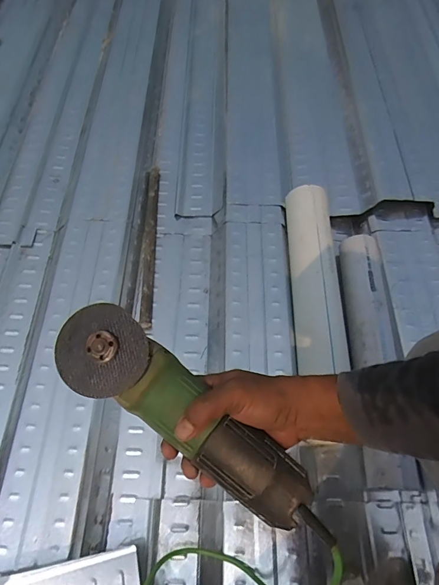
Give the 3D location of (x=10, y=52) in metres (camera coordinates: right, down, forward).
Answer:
(-0.658, -0.757, 1.225)

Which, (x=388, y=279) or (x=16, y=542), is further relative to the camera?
(x=388, y=279)

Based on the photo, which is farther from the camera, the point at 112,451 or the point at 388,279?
the point at 388,279

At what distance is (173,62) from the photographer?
1155 millimetres

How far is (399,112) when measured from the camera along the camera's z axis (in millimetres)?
1053

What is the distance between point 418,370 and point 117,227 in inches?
26.01

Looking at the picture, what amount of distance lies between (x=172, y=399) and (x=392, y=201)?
69.8cm

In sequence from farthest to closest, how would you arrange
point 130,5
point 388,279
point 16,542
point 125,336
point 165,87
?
point 130,5, point 165,87, point 388,279, point 16,542, point 125,336

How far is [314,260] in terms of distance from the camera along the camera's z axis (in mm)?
714

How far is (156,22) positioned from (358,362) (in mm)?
1182

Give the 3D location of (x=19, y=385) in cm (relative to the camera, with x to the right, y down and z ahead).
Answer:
(-35.8, 16.7, 69.4)

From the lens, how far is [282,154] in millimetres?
950

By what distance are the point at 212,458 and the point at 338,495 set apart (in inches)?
15.37

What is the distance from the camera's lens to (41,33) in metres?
1.318

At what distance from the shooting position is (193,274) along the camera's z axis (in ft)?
2.668

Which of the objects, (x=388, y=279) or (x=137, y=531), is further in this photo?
(x=388, y=279)

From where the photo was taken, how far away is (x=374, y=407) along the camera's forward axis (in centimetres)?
32.3

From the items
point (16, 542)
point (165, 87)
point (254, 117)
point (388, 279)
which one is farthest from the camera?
point (165, 87)

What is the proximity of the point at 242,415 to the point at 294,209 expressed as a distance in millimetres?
523

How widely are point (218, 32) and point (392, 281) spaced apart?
39.50 inches

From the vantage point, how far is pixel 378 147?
3.050 feet

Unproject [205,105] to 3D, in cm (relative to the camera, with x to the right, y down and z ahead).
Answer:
(-3.7, -50.4, 104.5)

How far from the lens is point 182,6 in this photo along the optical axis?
4.287 feet
